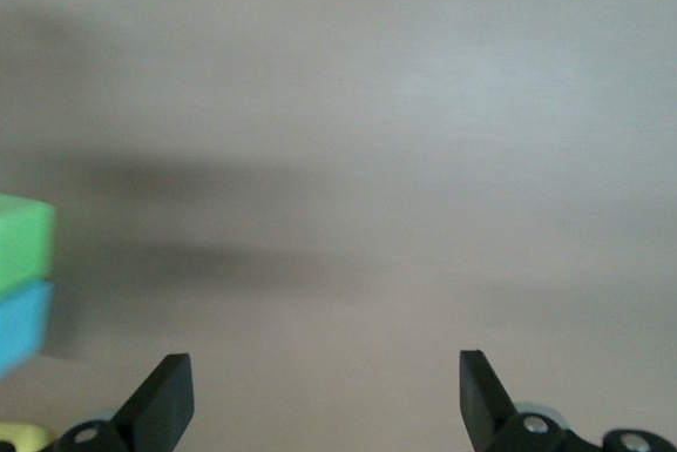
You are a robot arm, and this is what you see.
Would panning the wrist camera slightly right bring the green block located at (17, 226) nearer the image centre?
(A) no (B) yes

A

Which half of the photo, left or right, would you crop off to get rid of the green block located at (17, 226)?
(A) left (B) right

A

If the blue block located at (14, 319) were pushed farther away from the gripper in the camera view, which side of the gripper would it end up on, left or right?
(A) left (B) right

A

